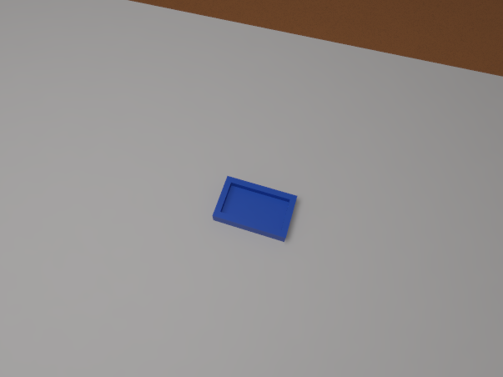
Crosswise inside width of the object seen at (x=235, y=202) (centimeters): 3.7
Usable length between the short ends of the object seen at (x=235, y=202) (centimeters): 6.8
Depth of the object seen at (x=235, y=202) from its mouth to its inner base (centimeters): 0.8
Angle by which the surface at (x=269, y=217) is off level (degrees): 0
